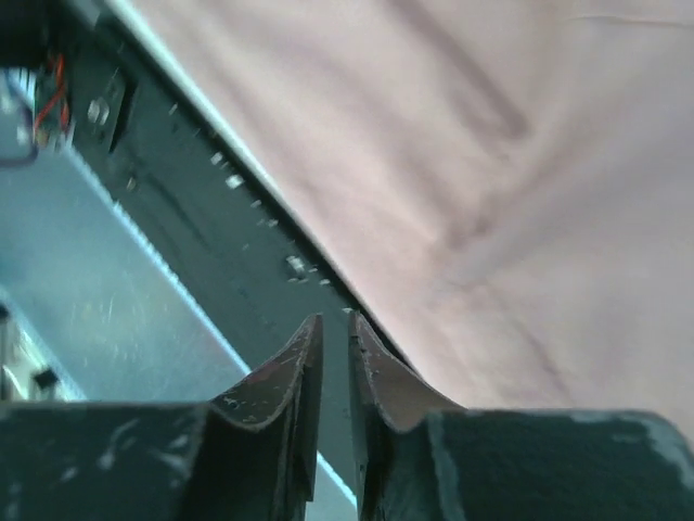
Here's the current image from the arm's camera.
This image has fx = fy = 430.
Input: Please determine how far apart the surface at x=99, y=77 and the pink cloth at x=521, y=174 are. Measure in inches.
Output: Just about 11.2 in.
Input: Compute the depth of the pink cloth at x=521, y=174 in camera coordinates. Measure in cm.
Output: Estimated at 16.9 cm.
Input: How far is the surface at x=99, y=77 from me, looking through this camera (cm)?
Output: The depth is 28.9 cm.
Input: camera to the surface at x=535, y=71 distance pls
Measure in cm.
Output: About 15.3 cm.
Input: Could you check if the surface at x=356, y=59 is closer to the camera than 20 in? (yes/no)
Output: yes
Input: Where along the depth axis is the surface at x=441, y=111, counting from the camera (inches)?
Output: Roughly 6.9 in from the viewpoint.
